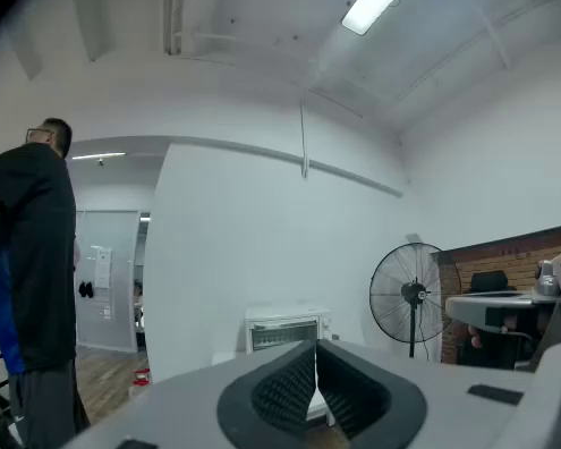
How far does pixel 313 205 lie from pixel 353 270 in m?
0.597

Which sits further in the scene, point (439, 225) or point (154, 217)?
point (439, 225)

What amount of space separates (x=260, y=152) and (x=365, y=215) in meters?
1.031

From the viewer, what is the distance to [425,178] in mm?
1489

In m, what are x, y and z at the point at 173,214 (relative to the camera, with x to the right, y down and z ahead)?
(-0.654, -0.073, 1.006)

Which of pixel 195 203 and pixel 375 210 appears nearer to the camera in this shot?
pixel 195 203

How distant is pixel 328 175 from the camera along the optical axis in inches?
56.27

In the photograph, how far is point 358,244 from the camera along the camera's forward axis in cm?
130.8

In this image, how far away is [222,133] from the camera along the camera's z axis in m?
1.202

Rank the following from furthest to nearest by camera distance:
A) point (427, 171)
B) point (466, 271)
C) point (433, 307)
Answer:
point (427, 171), point (466, 271), point (433, 307)

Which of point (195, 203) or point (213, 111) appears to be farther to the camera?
point (213, 111)

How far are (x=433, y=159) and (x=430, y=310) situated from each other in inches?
62.12

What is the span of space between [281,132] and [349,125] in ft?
2.791

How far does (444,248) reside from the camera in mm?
1166

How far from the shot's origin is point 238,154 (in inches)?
49.17

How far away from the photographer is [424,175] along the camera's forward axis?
4.936 ft

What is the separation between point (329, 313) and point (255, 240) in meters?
0.624

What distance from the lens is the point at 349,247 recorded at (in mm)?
1272

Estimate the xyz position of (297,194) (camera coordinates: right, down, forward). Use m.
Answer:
(0.123, -0.226, 1.282)

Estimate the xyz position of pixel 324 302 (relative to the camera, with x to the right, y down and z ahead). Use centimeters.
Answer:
(30.1, 54.3, 108.5)

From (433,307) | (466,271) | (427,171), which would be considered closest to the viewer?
(433,307)

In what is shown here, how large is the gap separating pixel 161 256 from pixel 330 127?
1736 mm

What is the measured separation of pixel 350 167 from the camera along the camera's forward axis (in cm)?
146.7
